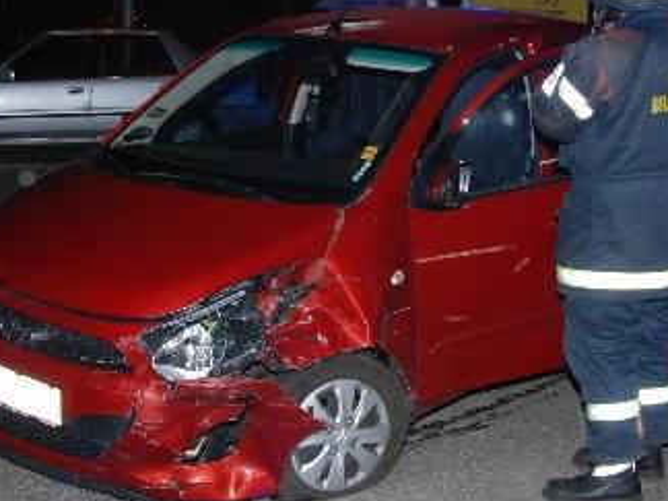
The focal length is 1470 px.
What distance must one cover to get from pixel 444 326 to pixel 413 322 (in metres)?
0.20

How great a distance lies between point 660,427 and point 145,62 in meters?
11.0

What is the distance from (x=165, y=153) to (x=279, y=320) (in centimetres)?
139

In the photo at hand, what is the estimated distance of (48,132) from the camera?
15.4 m

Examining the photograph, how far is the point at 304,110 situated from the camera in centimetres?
616

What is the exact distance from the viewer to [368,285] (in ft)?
17.0

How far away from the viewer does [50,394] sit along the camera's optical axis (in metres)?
4.91

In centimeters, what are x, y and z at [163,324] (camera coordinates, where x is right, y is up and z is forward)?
(-55, -24, 478)

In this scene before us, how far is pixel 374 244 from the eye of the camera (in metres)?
5.23

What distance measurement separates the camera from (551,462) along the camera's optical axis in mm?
5740

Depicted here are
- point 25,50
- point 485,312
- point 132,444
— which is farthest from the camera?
point 25,50

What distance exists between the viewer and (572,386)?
22.3 feet

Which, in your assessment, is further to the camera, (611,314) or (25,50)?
(25,50)

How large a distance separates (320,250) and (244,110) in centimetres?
144

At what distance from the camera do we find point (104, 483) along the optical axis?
16.0ft

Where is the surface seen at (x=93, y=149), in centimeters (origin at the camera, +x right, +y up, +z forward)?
(-104, 44, 640)

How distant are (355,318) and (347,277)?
0.48 feet

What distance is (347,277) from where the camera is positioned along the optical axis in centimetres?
511

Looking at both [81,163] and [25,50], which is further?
[25,50]

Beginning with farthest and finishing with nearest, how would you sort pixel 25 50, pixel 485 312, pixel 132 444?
pixel 25 50
pixel 485 312
pixel 132 444

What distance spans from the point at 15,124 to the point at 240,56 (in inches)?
365

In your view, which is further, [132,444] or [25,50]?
[25,50]

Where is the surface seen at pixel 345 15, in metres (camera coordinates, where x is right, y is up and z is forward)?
(0.05, 1.04, 6.50)
